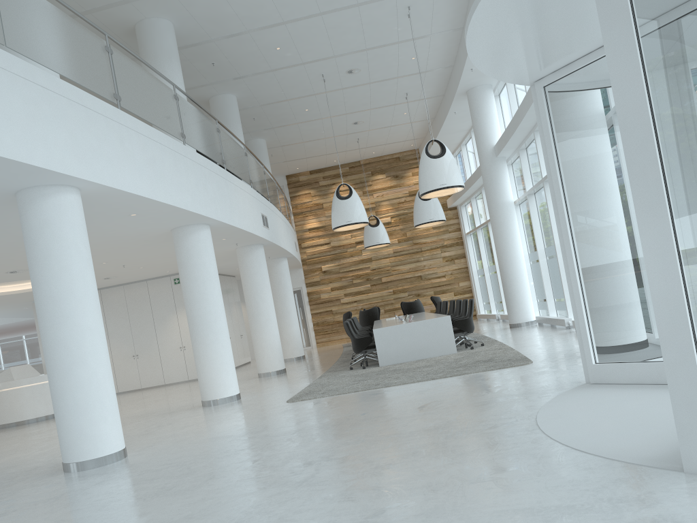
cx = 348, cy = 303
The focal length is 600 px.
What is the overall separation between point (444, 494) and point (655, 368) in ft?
9.83

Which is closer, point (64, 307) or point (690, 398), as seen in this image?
point (690, 398)

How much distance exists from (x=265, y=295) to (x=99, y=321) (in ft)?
24.3

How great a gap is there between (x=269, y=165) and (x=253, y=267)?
5.25 m

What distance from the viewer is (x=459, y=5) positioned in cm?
1189

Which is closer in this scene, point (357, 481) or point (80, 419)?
point (357, 481)

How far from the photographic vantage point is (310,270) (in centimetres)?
2306

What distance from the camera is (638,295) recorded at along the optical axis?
559 cm

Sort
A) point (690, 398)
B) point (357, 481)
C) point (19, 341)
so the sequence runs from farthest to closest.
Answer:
1. point (19, 341)
2. point (357, 481)
3. point (690, 398)

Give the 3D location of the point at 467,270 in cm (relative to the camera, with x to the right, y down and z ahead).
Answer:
(443, -124, 2253)

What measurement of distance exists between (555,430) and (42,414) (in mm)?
12113

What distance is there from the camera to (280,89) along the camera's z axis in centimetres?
1451

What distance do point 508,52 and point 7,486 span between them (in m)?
6.54

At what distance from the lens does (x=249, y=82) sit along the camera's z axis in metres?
13.8

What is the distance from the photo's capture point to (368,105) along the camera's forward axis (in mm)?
16798

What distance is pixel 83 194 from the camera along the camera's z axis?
23.5ft

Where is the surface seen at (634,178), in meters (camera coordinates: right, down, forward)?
(1.53, -0.67, 3.23)

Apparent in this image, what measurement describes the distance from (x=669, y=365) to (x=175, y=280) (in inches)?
608

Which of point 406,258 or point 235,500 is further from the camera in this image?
point 406,258

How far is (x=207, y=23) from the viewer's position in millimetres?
10831

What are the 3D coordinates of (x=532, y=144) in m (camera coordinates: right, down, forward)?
(4.19, -3.61, 13.73)

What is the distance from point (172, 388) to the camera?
15846mm

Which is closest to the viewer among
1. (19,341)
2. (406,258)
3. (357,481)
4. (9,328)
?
(357,481)
